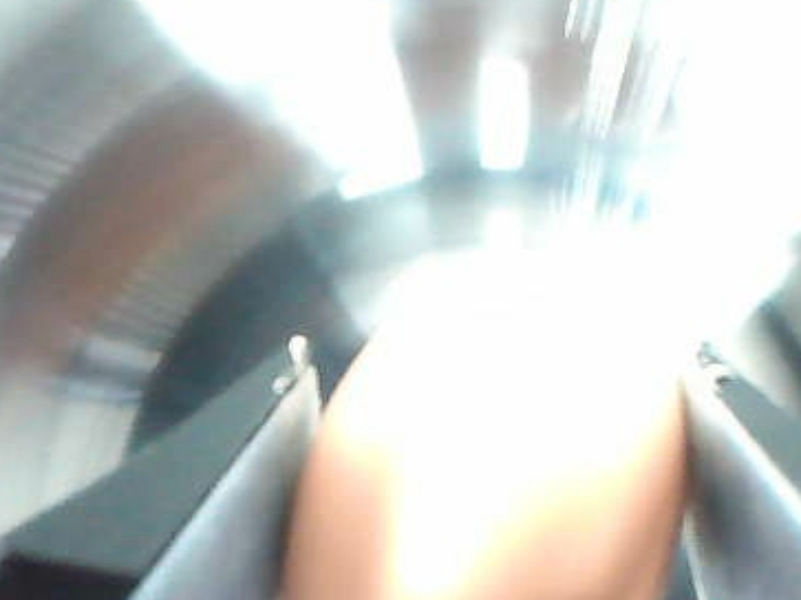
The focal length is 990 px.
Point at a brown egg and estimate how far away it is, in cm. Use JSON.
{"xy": [497, 470], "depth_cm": 9.7}
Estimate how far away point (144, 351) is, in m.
0.23
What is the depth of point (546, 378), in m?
0.10
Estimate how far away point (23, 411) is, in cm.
20.2
